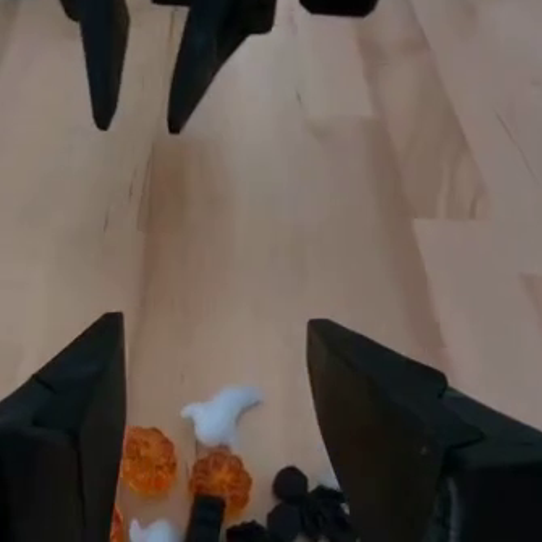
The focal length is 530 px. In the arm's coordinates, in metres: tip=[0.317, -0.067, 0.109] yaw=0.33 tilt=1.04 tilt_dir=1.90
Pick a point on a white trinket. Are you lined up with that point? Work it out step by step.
White trinket: at (219, 418)
Going straight down, the gripper lands at: (225, 489)
Gap right in the picture ~ -0.002 m
Gap up in the picture ~ 0.026 m
Picture right, in the arm's axes = (cos(yaw), sin(yaw)) = (cos(0.33), sin(0.33)) = (0.946, 0.324)
Picture up, in the arm's axes = (-sin(yaw), cos(yaw)) = (-0.324, 0.946)
Move = gap right * picture right + gap up * picture up = -0.002 * (0.946, 0.324) + 0.026 * (-0.324, 0.946) = (-0.010, 0.024) m
Goal = tip + move = (0.317, -0.067) + (-0.010, 0.024) = (0.307, -0.043) m
Length of the move = sqrt((-0.010)**2 + 0.024**2) = 0.026 m
Lined up (within 0.02 m)? 0.026 >= 0.02, so no
